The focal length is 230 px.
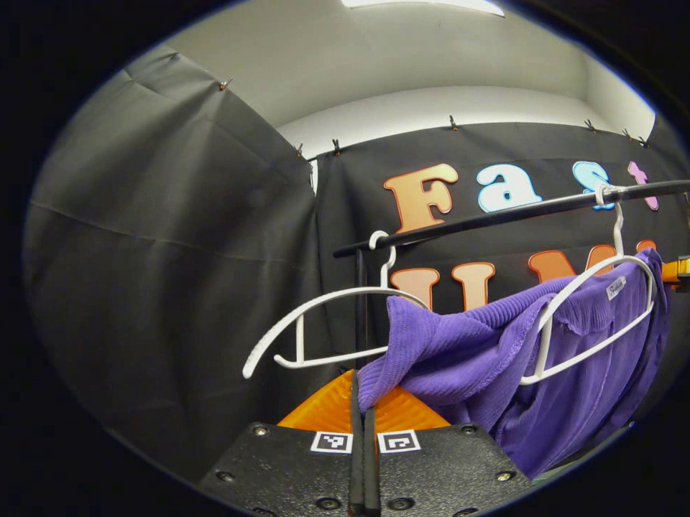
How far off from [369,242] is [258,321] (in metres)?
0.36

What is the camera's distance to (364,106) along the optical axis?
76.59 inches

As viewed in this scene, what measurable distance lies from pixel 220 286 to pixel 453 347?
1.485 ft

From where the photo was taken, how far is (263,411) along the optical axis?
15.52 inches

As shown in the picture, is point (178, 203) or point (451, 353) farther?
point (178, 203)

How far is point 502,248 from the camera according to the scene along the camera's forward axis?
0.53 m

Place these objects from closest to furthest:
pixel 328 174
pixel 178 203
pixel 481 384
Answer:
pixel 481 384 → pixel 178 203 → pixel 328 174

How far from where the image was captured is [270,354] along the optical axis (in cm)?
49.3

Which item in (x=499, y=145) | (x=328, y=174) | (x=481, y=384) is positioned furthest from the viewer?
(x=328, y=174)

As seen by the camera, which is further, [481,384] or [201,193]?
[201,193]

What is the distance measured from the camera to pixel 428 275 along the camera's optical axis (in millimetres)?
605

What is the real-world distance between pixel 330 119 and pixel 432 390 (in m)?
2.63

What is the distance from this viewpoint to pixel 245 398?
1.228 ft

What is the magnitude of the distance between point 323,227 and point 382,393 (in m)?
0.78

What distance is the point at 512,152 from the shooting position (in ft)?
1.89

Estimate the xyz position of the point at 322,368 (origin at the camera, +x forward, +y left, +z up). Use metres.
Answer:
(0.638, 0.077, -0.388)

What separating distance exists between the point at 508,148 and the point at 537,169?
0.15 m

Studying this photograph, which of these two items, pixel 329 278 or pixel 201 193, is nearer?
pixel 201 193

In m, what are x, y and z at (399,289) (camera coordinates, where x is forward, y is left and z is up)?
(0.636, -0.154, -0.099)

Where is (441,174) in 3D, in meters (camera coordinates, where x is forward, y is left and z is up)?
(0.685, -0.323, 0.327)

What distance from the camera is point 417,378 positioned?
0.11 m

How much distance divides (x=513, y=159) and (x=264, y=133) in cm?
88.4

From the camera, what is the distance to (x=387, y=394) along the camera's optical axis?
0.10 m
